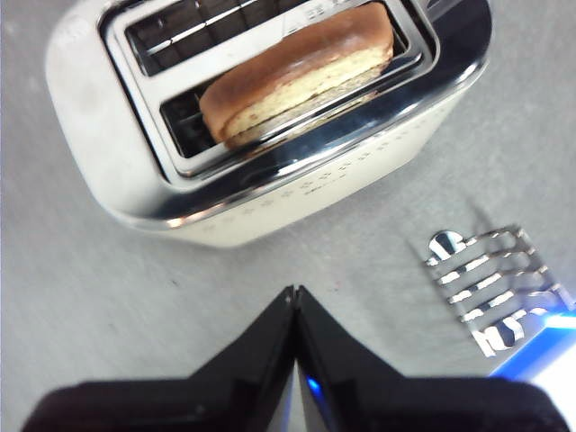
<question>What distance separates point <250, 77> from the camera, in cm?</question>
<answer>19.6 centimetres or so.</answer>
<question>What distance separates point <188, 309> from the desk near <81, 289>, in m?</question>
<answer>Just about 0.110 metres.</answer>
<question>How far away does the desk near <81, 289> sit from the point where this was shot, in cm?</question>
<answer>Somewhere near 40.6 centimetres.</answer>
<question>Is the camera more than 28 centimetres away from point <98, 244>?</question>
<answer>Yes</answer>
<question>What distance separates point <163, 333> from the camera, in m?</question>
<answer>I'd estimate 0.394 metres.</answer>
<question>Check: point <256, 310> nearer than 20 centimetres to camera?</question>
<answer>No</answer>
